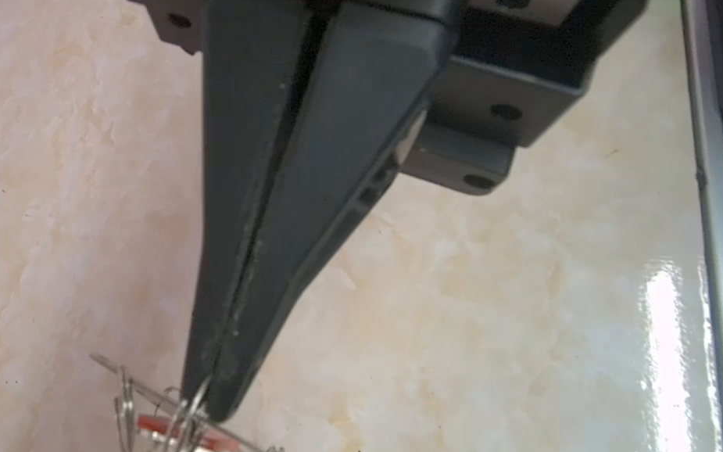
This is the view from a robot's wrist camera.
What's the depth to the spot at pixel (x=29, y=141)?
Options: 46.0 cm | 32.6 cm
46.0 cm
The spot at pixel (x=586, y=40) and the spot at pixel (x=560, y=324): which of them is farther from the lens?
Options: the spot at pixel (x=586, y=40) | the spot at pixel (x=560, y=324)
the spot at pixel (x=560, y=324)
Determine whether the spot at pixel (x=688, y=110) is located at a distance greater than 50 cm from the camera.
Options: No | Yes
No
How much distance separates the camera from the spot at pixel (x=266, y=258)?
Options: 23.7 cm | 9.8 cm | 15.3 cm
9.8 cm
The spot at pixel (x=80, y=328) and the spot at pixel (x=560, y=324): distance?
Options: 60.9 cm | 32.7 cm
32.7 cm
